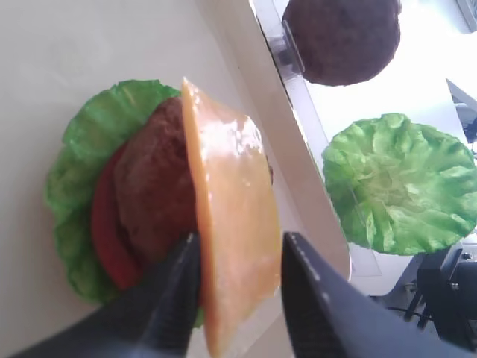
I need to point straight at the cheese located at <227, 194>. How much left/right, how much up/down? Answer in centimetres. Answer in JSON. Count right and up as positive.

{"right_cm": -0.5, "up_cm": 1.8}

